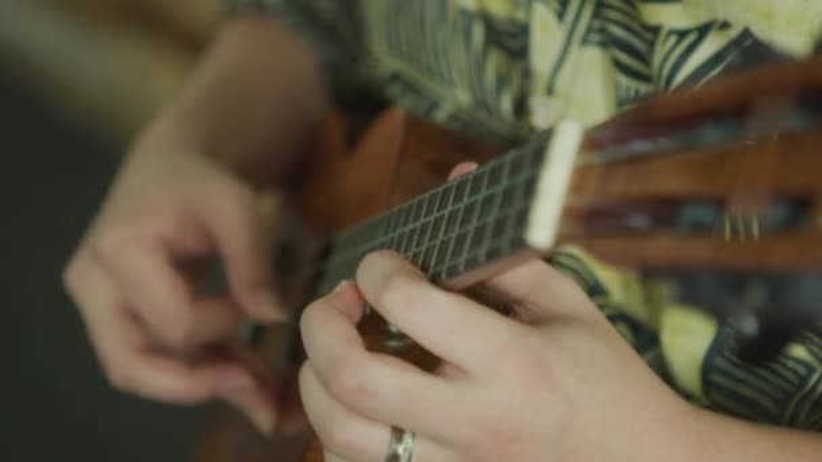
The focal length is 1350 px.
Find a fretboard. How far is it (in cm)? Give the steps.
Location: (467, 215)
Edges: (312, 291), (572, 166)
Apparent size = √((572 − 312)² + (291 − 166)²) = 288 px
Real size ≈ 9.5 cm
Distance from the camera = focal length × real size ÷ apparent size = 1350 × 9.5 ÷ 288 = 44.5 cm
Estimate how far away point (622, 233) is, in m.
0.399
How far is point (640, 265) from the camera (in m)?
0.395
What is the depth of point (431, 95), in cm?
62.0
